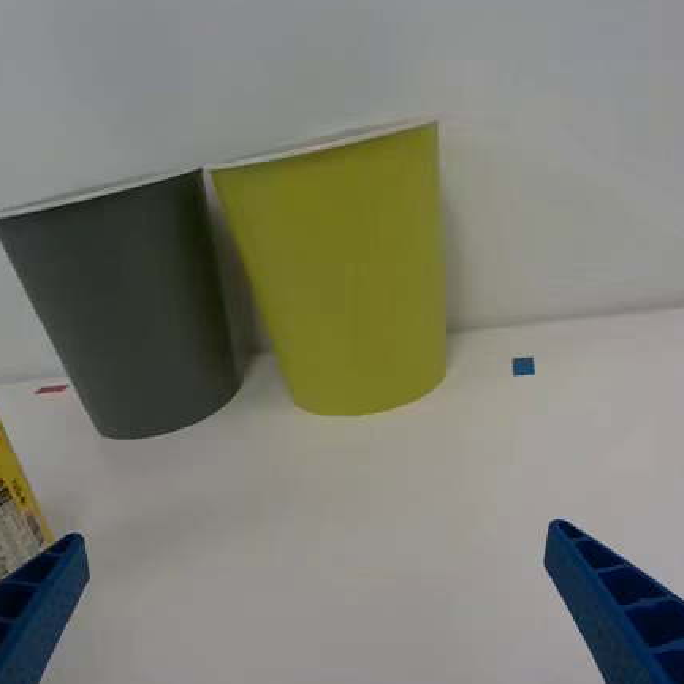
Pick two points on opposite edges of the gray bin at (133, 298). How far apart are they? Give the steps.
Physical size ~ 16.5 cm
Edge pixels: (46, 329), (221, 291)
Size in the image = sqrt((221 - 46)**2 + (329 - 291)**2) = 179 px
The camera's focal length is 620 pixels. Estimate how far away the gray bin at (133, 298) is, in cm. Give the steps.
Distance = focal length * physical size / size in the image = 620 * 16.5 / 179 = 57.2 cm
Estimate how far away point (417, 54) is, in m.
0.578
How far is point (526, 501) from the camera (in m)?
0.402
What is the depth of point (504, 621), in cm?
31.9
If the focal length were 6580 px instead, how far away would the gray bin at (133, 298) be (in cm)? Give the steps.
Distance = focal length * physical size / size in the image = 6580 * 16.5 / 179 = 606.5 cm
